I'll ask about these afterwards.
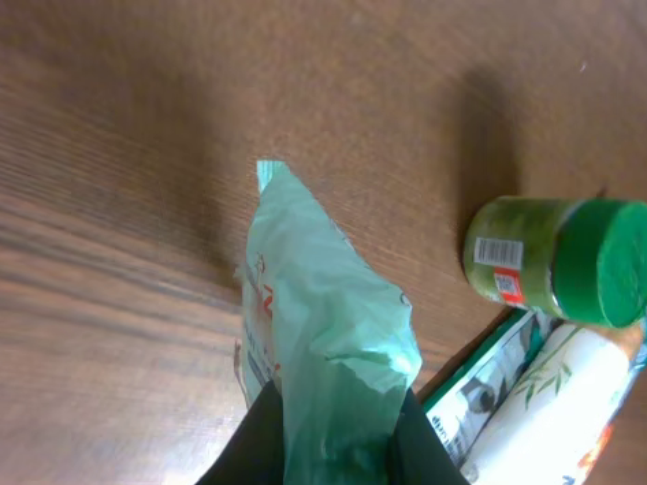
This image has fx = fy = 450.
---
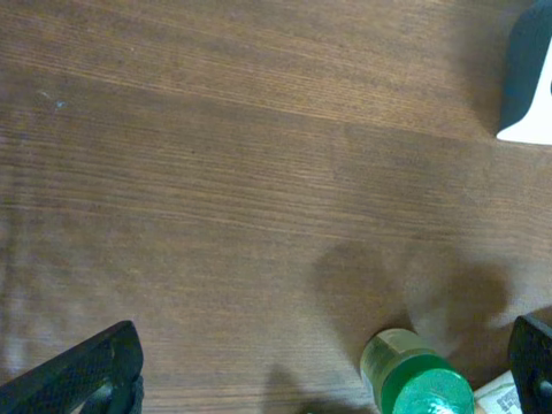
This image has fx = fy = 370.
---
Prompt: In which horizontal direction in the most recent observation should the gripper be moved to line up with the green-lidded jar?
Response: right

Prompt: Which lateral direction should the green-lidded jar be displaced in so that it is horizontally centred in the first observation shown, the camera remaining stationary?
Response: left

